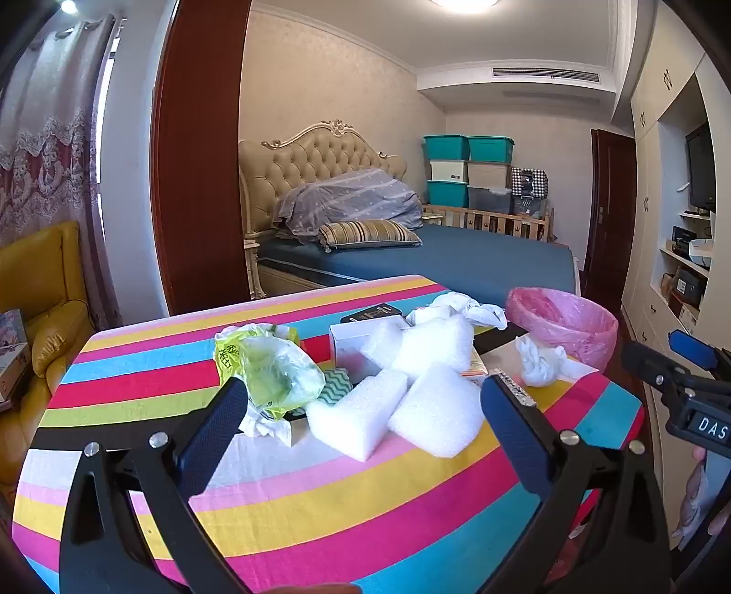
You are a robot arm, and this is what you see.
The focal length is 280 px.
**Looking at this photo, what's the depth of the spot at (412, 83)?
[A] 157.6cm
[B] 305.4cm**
[B] 305.4cm

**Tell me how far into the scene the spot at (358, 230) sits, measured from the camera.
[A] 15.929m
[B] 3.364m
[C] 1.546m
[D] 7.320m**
[C] 1.546m

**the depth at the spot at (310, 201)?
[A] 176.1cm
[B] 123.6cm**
[A] 176.1cm

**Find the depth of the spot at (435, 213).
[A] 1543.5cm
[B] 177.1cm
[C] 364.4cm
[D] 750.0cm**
[C] 364.4cm

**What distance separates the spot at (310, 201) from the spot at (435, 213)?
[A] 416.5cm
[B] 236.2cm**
[B] 236.2cm

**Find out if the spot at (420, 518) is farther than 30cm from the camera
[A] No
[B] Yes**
[A] No

